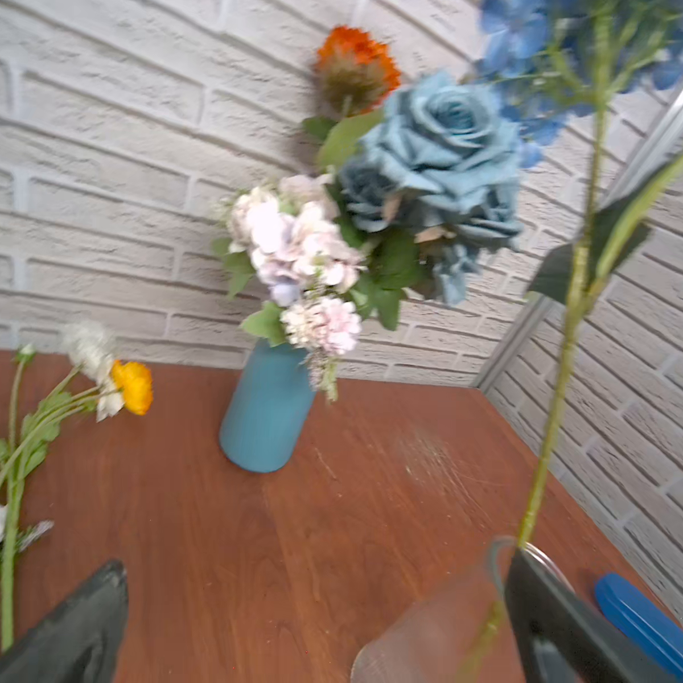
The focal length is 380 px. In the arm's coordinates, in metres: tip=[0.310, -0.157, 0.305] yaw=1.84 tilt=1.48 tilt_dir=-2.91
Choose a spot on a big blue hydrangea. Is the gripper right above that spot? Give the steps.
Big blue hydrangea: pixel (521, 35)
Where the gripper would land: below the picture
Offset right in the picture: about 0.084 m
Offset up in the picture: about 0.262 m
Picture right, in the arm's axes = (cos(yaw), sin(yaw)) = (cos(1.84), sin(1.84)) = (-0.266, 0.964)
Picture up, in the arm's axes = (-sin(yaw), cos(yaw)) = (-0.964, -0.266)
Move = offset right * picture right + offset up * picture up = 0.084 * (-0.266, 0.964) + 0.262 * (-0.964, -0.266) = (-0.275, 0.011) m
New position = tip + move = (0.310, -0.157) + (-0.275, 0.011) = (0.035, -0.146) m
Distance to move = sqrt((-0.275)^2 + 0.011^2) = 0.275 m
Lined up (within 0.02 m)? 0.275 >= 0.02, so no
